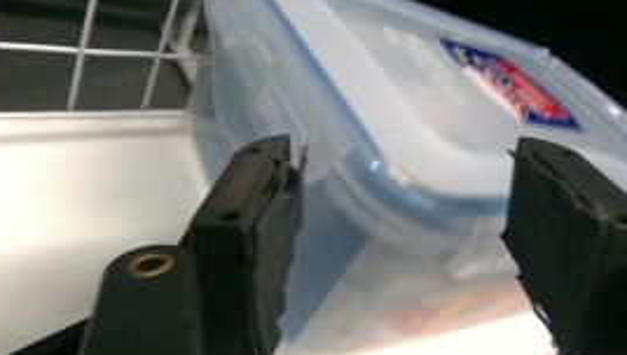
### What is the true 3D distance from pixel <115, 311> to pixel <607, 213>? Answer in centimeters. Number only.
6.7

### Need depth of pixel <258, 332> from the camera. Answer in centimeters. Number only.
8.2

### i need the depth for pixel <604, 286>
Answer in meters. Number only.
0.070

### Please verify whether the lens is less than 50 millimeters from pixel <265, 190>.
No

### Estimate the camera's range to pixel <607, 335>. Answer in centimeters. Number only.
7.3

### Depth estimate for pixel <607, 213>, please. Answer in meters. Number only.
0.070

